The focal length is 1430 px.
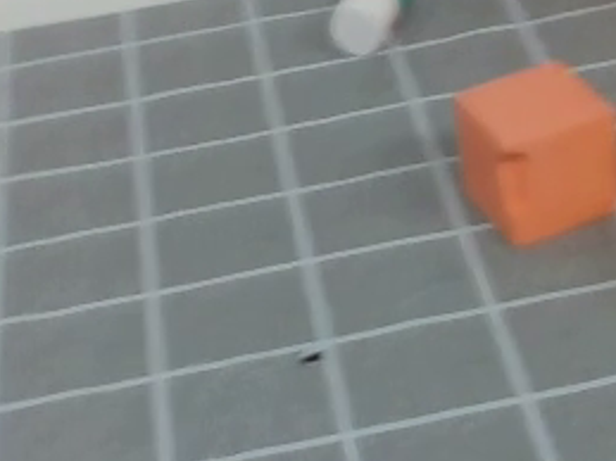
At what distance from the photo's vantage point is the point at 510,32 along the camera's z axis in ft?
1.743

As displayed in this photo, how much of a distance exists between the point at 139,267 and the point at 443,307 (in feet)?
0.329

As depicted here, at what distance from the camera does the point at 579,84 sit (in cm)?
42.4

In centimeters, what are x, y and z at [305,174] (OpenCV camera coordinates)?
(-0.1, -1.8, 47.7)

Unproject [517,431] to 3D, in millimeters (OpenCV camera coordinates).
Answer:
(54, 52, 365)

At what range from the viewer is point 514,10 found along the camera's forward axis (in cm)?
54.2

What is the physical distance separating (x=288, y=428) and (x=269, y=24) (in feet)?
0.741

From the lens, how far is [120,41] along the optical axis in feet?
1.875

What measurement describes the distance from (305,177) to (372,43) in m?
0.078

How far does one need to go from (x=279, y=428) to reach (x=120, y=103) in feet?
0.627

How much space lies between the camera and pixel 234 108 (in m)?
0.519

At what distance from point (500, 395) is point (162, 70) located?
8.92 inches

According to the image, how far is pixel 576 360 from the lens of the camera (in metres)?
0.383

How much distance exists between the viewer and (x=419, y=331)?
1.324 feet

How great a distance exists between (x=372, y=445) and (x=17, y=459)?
0.096 meters

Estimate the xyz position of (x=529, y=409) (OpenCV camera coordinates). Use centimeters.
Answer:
(5.8, 4.7, 37.1)

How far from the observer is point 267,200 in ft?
1.537

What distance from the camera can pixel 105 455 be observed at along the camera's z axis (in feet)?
1.257
